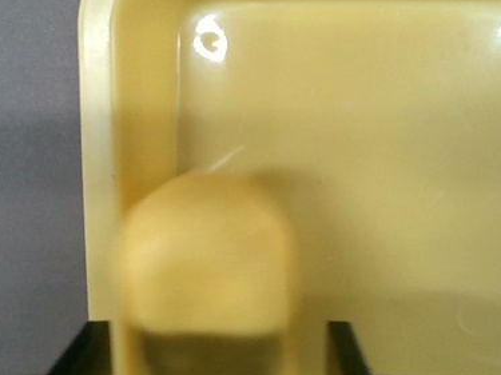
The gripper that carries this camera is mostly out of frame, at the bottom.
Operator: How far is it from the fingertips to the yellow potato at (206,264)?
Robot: 33 mm
